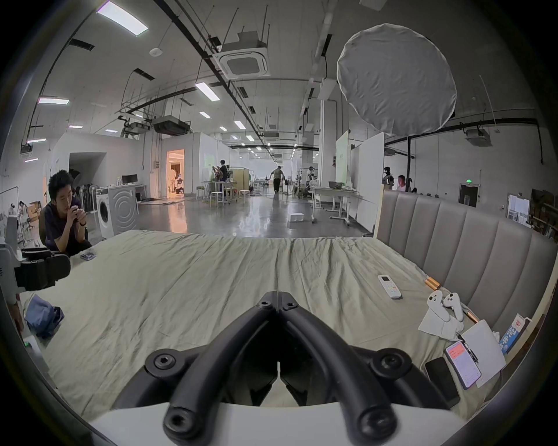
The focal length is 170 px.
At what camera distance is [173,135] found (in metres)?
5.93

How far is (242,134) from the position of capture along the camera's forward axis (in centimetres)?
719.9

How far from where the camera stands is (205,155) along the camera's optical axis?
660.0cm

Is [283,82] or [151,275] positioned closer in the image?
[151,275]

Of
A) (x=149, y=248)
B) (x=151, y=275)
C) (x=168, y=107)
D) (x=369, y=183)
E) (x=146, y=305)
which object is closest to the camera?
(x=146, y=305)

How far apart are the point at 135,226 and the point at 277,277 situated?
287.2 cm

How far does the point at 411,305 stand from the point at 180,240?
3.880 feet

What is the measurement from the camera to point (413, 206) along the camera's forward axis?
67.2 cm

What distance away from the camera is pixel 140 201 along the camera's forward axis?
5.47 m

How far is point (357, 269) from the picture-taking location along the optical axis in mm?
658

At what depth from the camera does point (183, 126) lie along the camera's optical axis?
5609mm

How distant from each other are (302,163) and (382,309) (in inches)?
288.80

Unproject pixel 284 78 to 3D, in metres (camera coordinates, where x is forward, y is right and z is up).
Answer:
(4.735, 0.197, 5.582)

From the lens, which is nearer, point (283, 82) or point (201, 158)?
point (283, 82)

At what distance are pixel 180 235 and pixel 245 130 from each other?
25.397ft

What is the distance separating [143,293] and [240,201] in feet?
18.88

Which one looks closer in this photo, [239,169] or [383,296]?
[383,296]

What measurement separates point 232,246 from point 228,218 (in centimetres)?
291.6

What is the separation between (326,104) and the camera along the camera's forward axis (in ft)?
16.60

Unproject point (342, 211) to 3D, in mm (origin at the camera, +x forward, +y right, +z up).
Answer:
(4485, 1805, 333)

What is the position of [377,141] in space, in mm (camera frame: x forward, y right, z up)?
(2296, 1691, 1404)

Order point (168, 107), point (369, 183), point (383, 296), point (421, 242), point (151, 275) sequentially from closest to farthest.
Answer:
point (383, 296) → point (151, 275) → point (421, 242) → point (369, 183) → point (168, 107)

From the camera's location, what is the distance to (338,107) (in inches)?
199.90
